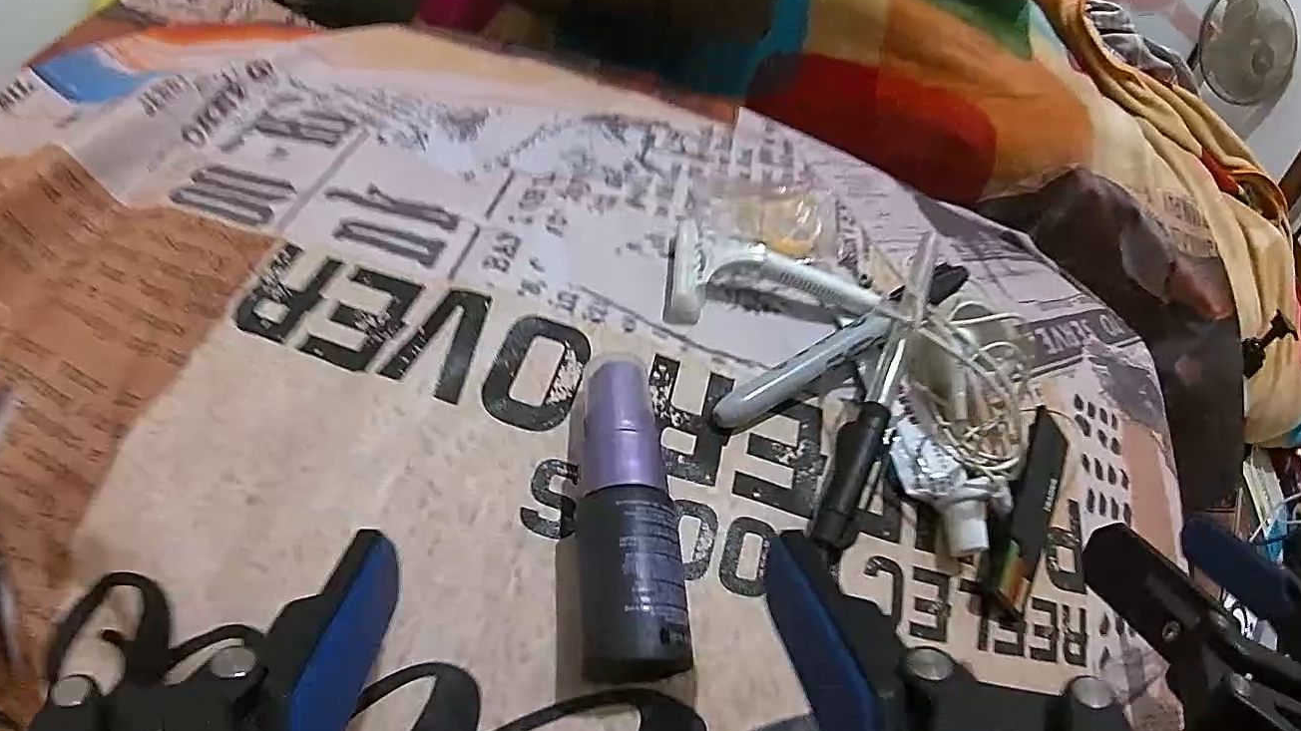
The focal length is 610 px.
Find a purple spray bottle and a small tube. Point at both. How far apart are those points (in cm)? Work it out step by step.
Purple spray bottle: at (628, 539), depth ≈ 13.5 cm
Small tube: at (945, 484), depth ≈ 17.1 cm
Offset across the image ≈ 10.7 cm
Depth offset = 17.1 − 13.5 = 3.6 cm
Distance = √(offset across the image² + depth offset²) = √(10.7² + 3.6²) = 11.3 cm
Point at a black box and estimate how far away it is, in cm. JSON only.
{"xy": [1035, 499], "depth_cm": 16.5}
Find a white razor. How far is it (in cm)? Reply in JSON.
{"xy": [816, 283], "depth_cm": 20.9}
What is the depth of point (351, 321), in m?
0.187
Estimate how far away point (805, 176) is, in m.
0.270
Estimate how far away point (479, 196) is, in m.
0.229
